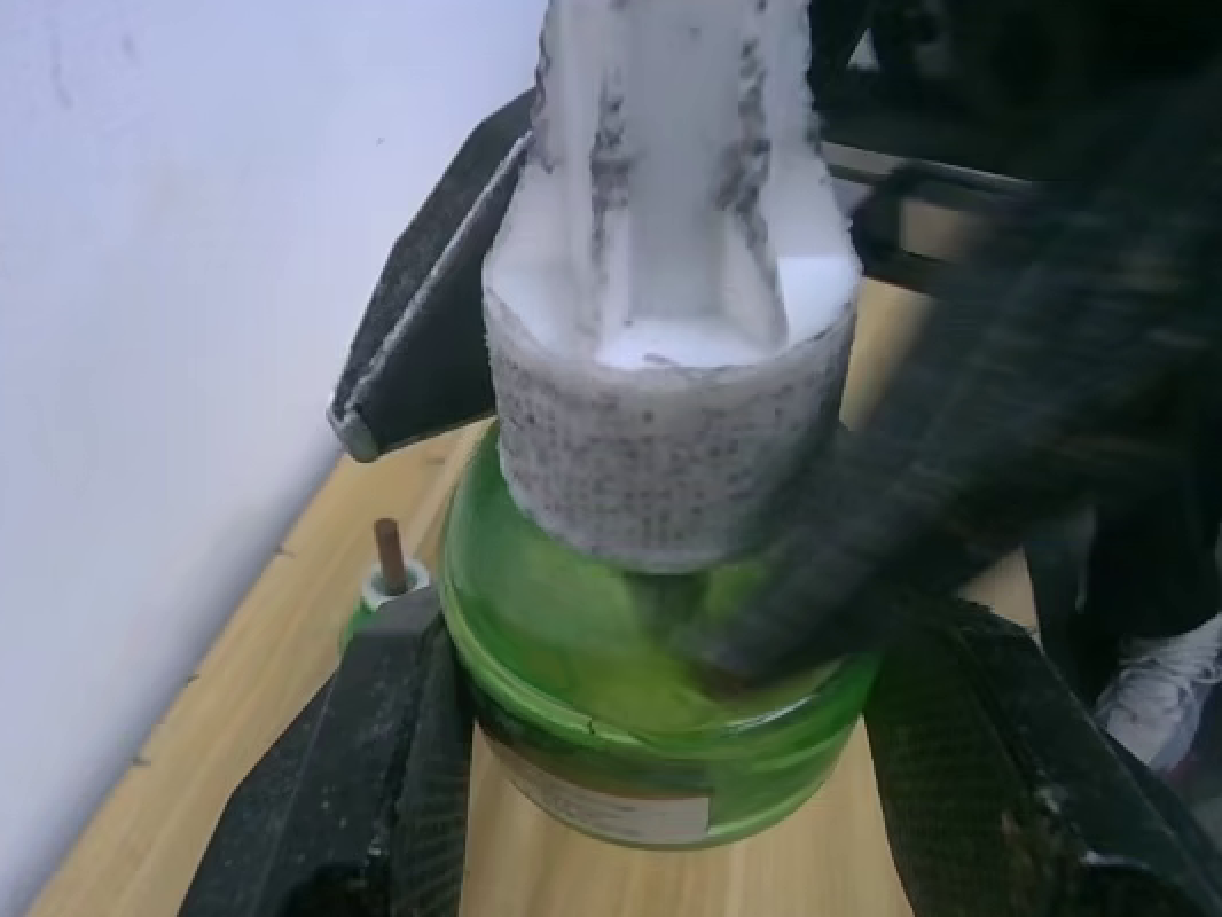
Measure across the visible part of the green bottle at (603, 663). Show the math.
Physical size ≈ 3.8 cm
Endpoints: (441, 578), (824, 779)
Size in pixels = sqrt((824 - 441)^2 + (779 - 578)^2) = 433 px
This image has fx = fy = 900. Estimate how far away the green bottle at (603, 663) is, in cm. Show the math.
Distance from the camera = focal length * physical size / size in pixels = 900 * 3.8 / 433 = 7.9 cm
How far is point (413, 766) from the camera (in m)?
0.065
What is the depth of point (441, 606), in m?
0.077
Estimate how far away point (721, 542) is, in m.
0.066
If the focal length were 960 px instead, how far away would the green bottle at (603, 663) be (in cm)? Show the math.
Distance from the camera = focal length * physical size / size in pixels = 960 * 3.8 / 433 = 8.4 cm
